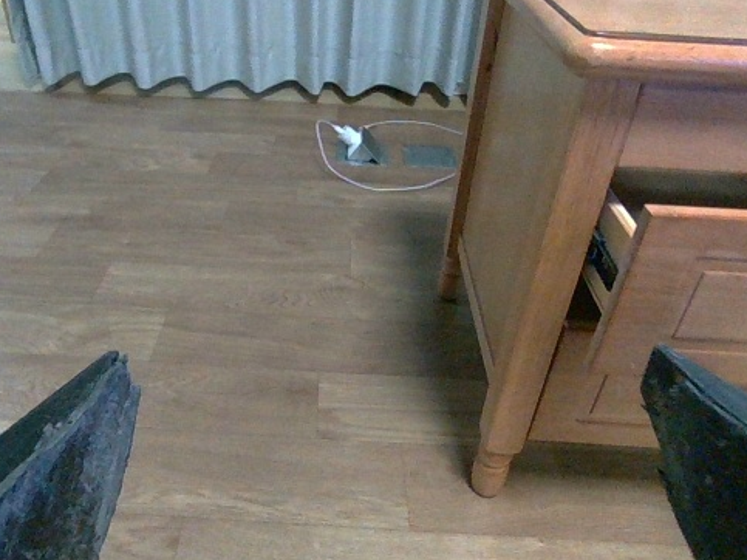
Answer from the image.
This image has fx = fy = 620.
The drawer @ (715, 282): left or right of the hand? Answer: Right.
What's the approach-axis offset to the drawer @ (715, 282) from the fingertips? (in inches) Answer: 10.6 in.
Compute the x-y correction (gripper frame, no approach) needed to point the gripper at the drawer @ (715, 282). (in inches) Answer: 10.1 in to the right / 6.2 in down.
